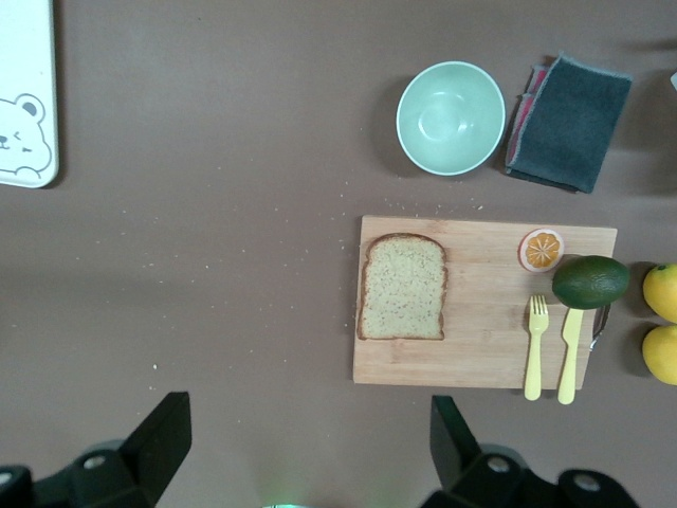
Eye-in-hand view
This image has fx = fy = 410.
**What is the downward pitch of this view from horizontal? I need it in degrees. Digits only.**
75

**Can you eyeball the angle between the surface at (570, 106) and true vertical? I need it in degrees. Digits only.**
86

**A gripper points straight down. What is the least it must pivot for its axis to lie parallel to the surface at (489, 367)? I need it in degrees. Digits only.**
89

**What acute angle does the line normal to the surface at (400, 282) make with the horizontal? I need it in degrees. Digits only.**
86

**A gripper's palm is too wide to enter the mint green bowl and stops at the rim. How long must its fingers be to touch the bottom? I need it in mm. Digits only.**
42

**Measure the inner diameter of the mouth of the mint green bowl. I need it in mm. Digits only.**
107

